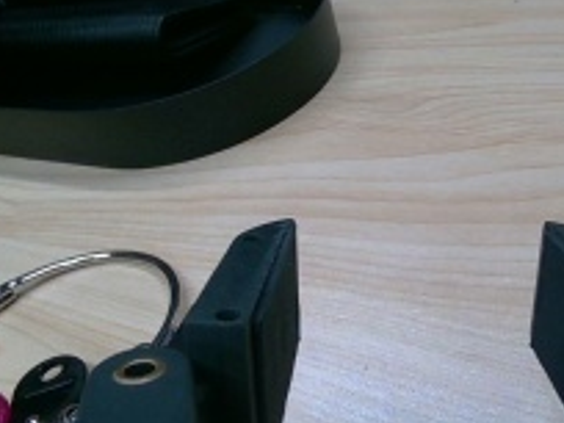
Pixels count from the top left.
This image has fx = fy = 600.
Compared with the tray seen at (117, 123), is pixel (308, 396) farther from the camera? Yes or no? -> no
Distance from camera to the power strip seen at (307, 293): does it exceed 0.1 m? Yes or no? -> not in frame
